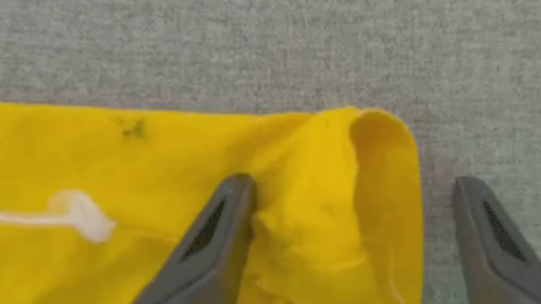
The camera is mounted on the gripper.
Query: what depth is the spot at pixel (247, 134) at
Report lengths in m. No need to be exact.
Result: 0.11 m.
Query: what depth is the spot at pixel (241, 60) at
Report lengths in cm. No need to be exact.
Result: 11 cm.
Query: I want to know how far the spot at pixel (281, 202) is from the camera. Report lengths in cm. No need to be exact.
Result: 10 cm.
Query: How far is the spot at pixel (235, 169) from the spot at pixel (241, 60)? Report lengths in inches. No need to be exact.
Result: 1 in.
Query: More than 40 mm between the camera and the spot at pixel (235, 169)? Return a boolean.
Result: True
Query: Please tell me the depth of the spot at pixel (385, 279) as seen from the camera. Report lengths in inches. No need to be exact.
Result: 4 in.
